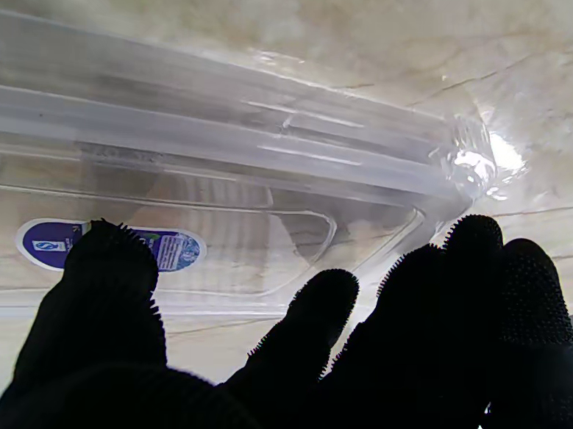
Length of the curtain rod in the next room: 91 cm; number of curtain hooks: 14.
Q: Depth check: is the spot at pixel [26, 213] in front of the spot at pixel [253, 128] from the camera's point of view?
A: nope
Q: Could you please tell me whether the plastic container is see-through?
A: Yes, it is see-through.
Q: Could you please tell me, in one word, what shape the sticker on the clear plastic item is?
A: Oval
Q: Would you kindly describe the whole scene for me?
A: A clear plastic container with a sticker on it rests on a shiny, beige, marble-like surface. Dark, textured finger-like shapes reach in from the bottom of the view, and bright light reflects off the container's corner.
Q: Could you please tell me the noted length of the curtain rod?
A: 91 cm
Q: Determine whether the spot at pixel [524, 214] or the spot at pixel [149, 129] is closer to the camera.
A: Looks like the spot at pixel [149, 129].
